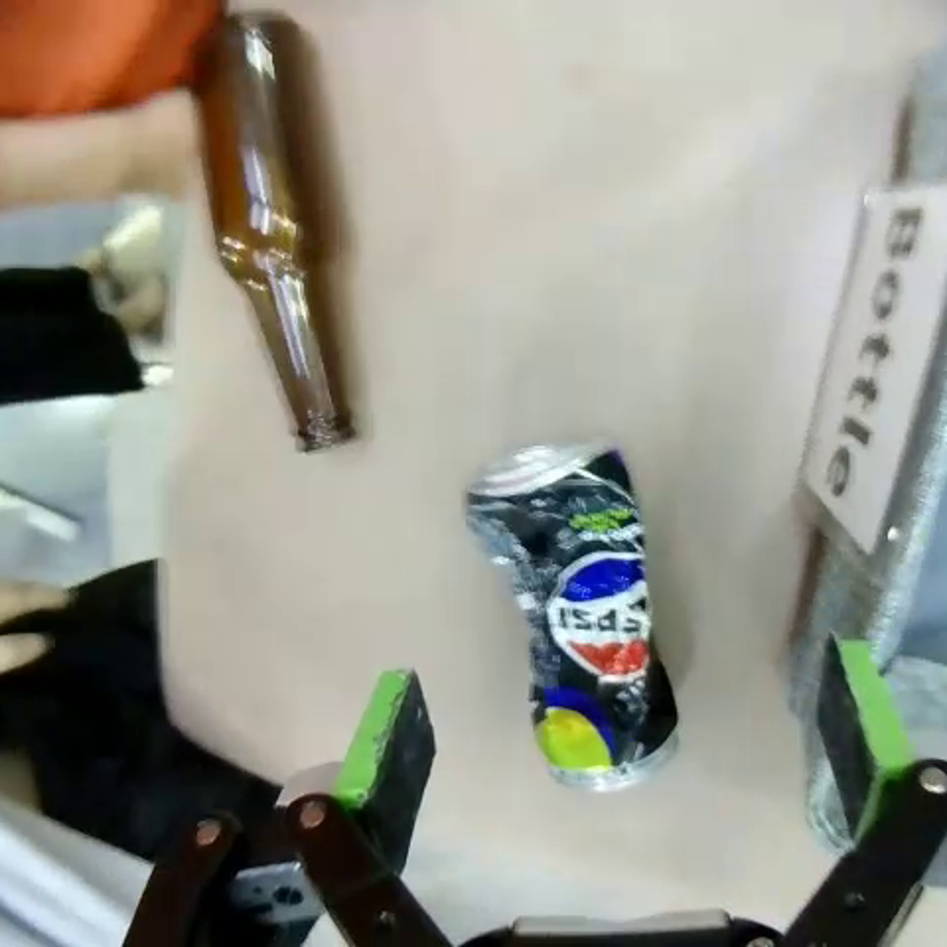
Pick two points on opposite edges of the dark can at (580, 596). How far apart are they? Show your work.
True size ~ 13.4 cm
Endpoints: (532, 446), (637, 776)
Size in the image = sqrt((637 - 532)**2 + (776 - 446)**2) = 346 px
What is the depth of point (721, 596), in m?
0.275
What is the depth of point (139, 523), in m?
1.639
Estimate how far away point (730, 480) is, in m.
0.264
